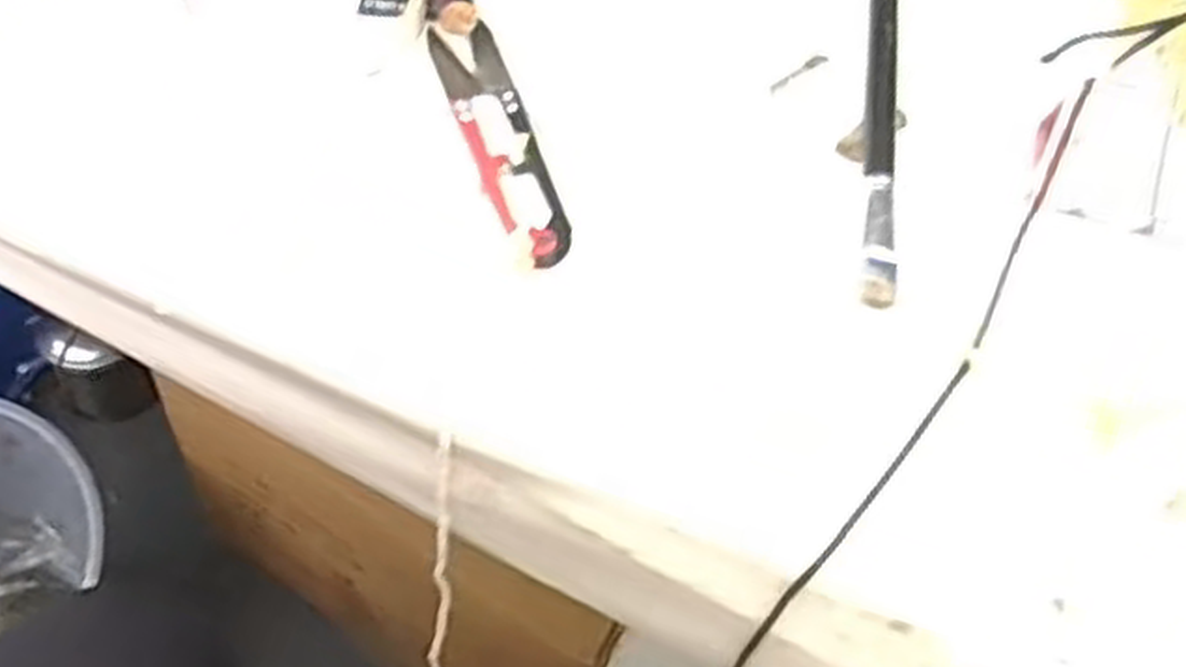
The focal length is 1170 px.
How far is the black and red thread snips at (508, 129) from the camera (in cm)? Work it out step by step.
Edges: (448, 34), (541, 269)
True span ≈ 7.9 cm
Span in pixels = √((541 - 448)² + (269 - 34)²) = 253 px
Depth = focal length × true span / span in pixels = 1170 × 7.9 / 253 = 36.5 cm
